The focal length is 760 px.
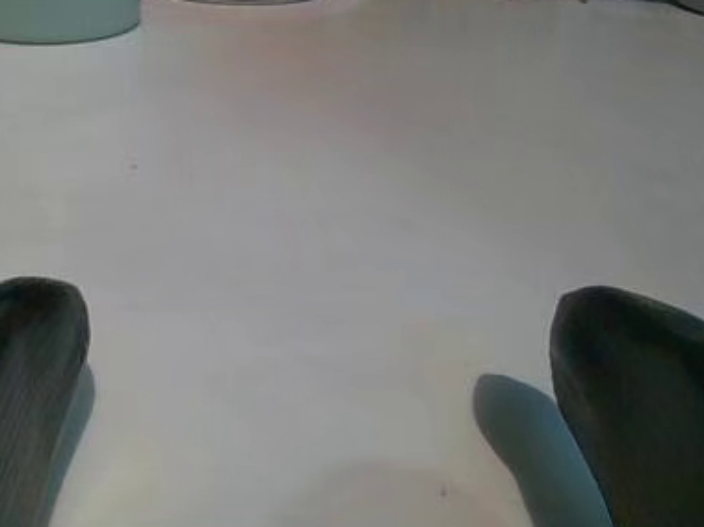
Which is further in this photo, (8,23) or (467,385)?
(8,23)

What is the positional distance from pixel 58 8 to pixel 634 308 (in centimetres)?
26.3

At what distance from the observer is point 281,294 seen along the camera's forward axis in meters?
0.157

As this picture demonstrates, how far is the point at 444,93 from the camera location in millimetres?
279

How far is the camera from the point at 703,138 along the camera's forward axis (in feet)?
0.848

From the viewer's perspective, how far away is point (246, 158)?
8.36 inches

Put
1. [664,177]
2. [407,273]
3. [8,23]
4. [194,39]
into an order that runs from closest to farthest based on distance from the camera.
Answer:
[407,273] → [664,177] → [8,23] → [194,39]

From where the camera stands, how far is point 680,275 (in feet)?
0.590

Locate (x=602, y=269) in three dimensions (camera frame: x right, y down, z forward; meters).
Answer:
(0.055, 0.001, 0.178)

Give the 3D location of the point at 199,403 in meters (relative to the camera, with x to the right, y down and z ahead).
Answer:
(-0.026, 0.024, 0.127)

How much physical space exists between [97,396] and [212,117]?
5.20 inches

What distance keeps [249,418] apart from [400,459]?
2.5cm

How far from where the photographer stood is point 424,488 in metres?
0.117

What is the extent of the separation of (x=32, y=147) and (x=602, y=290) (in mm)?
164

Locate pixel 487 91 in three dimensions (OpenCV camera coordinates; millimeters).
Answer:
(49, -63, 285)

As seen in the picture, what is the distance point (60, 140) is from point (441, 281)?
4.68 inches

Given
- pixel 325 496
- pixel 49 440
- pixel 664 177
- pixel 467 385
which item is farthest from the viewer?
pixel 664 177

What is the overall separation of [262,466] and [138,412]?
23 mm

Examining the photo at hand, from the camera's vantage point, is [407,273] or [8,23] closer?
[407,273]

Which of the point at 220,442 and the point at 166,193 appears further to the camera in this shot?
the point at 166,193

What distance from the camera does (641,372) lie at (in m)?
0.088

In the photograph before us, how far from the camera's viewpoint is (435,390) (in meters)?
0.137

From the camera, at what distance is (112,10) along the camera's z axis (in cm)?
30.2
